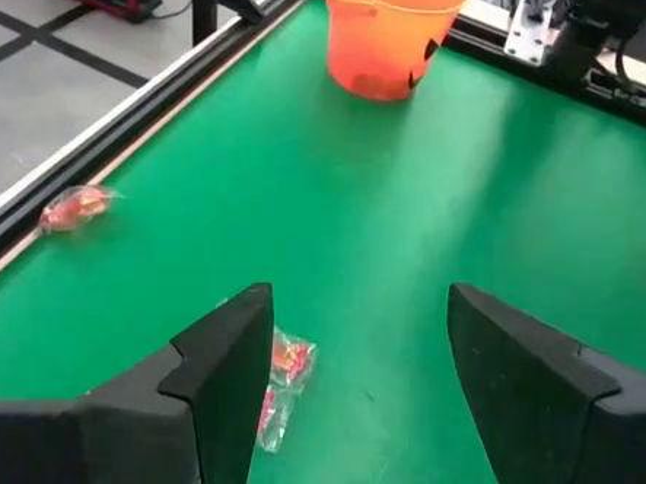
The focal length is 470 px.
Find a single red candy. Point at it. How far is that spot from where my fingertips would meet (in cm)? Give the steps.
Where the fingertips would meet: pixel (367, 308), depth ≈ 11.0 cm
Single red candy: pixel (78, 212), depth ≈ 35.9 cm
Ahead = object depth - fingertip depth = 35.9 - 11.0 = 24.9 cm
Right of the fingertips ≈ -19.8 cm
Down from the fingertips ≈ -2.9 cm
Total distance = √(ahead² + right² + down²) = √(24.9² + (-19.8)² + (-2.9)²) = 31.9 cm
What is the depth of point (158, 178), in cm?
40.8
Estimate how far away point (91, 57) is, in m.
1.809
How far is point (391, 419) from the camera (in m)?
0.315
